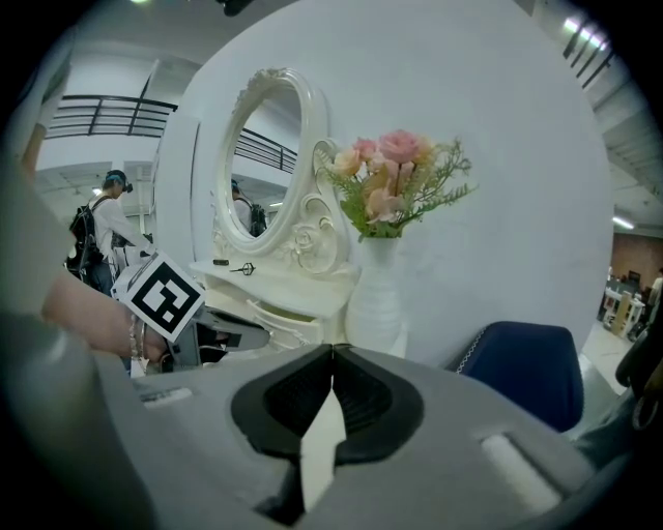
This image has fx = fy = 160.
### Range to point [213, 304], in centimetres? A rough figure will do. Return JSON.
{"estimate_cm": 42}

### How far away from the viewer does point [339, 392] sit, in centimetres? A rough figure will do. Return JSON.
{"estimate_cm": 9}

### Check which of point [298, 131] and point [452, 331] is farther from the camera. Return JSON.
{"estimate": "point [298, 131]"}

